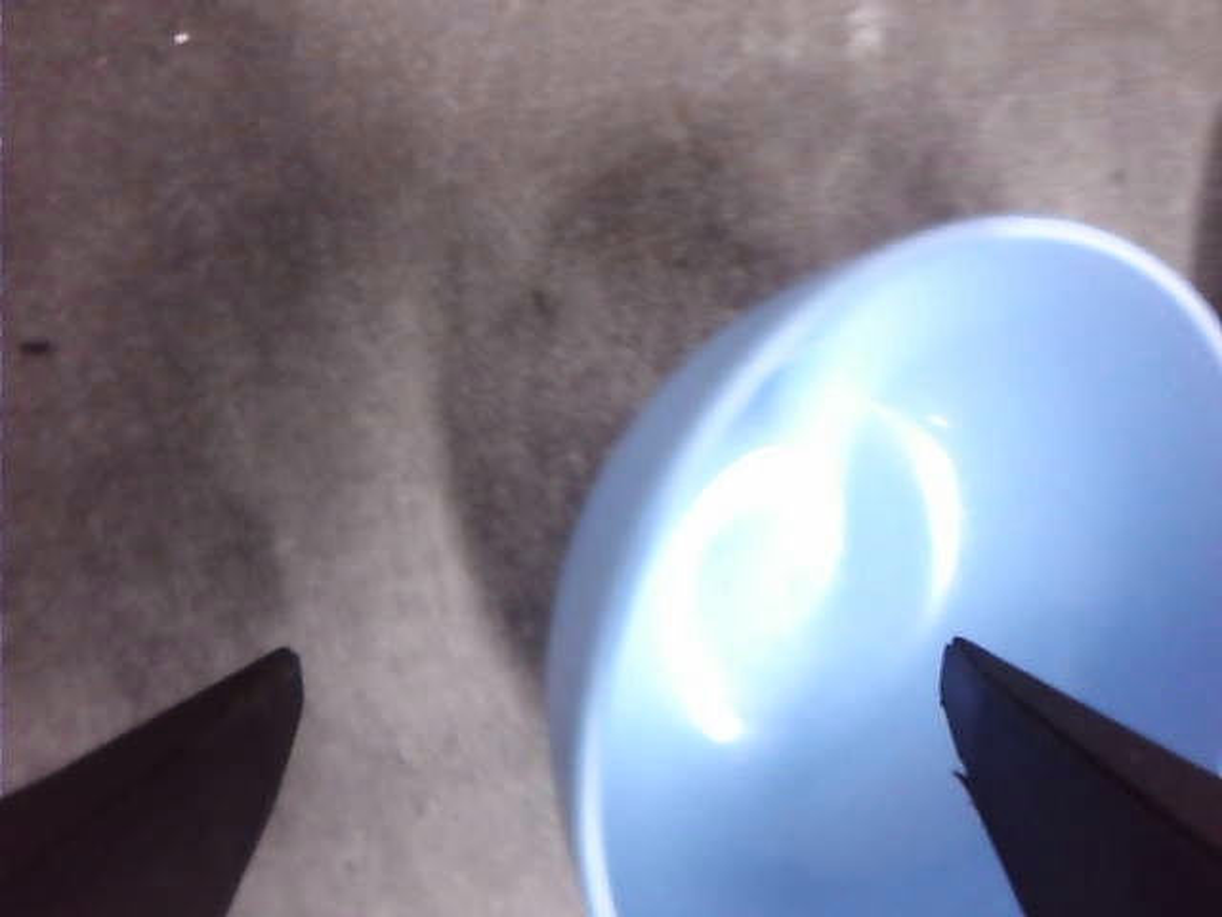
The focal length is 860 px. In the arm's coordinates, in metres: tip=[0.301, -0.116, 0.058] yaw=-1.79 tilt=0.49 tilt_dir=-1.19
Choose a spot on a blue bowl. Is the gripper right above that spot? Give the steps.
Blue bowl: pixel (961, 434)
Where the gripper would land: (545, 605)
Gap right in the image ≈ 0.084 m
Gap up in the image ≈ 0.030 m
Image right, in the arm's axes = (cos(yaw), sin(yaw)) = (cos(-1.79), sin(-1.79)) = (-0.217, -0.976)
Image up, in the arm's axes = (-sin(yaw), cos(yaw)) = (0.976, -0.217)
Move = gap right × image right + gap up × image up = 0.084 × (-0.217, -0.976) + 0.030 × (0.976, -0.217) = (0.011, -0.088) m
Goal = tip + move = (0.301, -0.116) + (0.011, -0.088) = (0.312, -0.204) m
Length of the move = √(0.011² + (-0.088)²) = 0.089 m
Lined up (within 0.02 m)? 0.089 ≥ 0.02, so no
